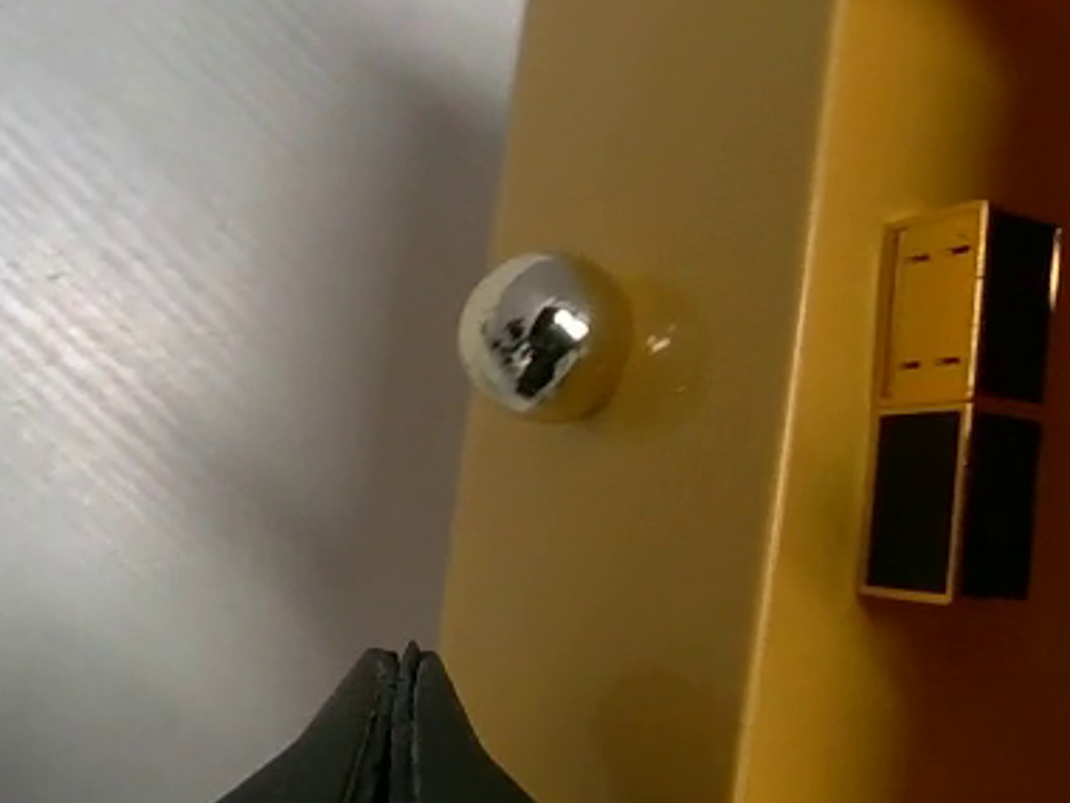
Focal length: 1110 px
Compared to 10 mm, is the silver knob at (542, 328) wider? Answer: Yes.
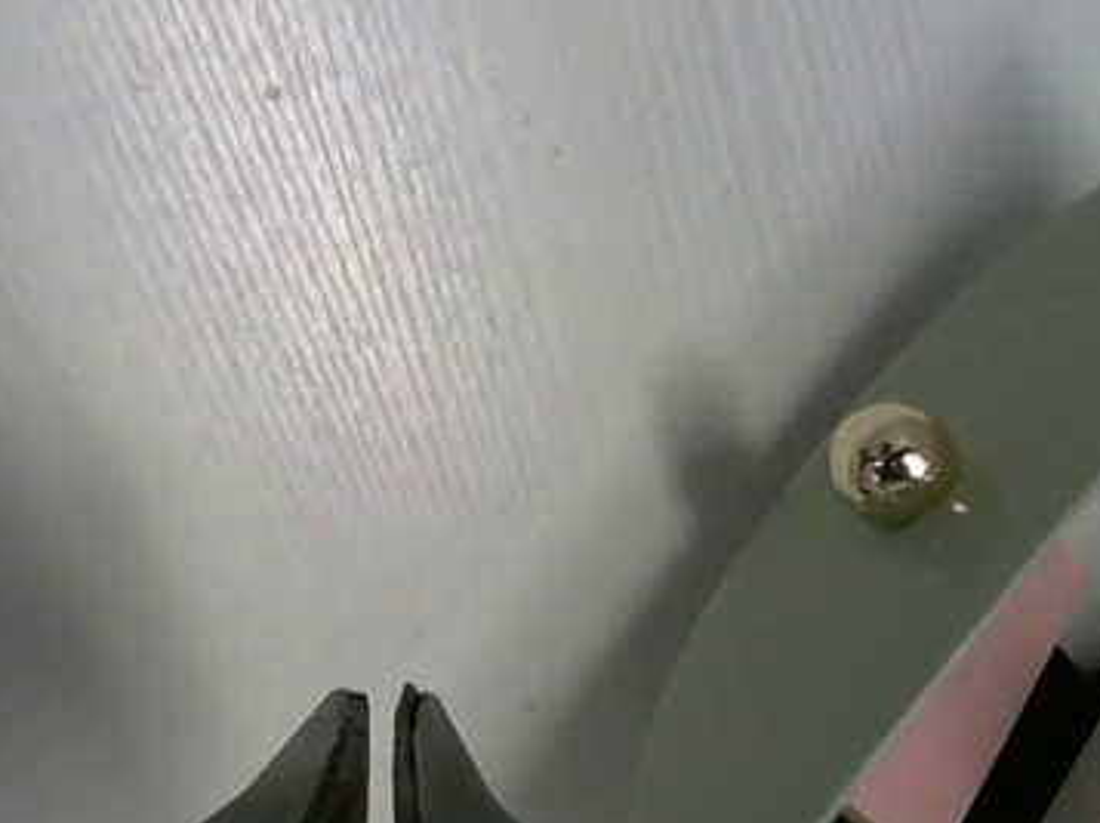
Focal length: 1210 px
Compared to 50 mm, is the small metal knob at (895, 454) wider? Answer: No.
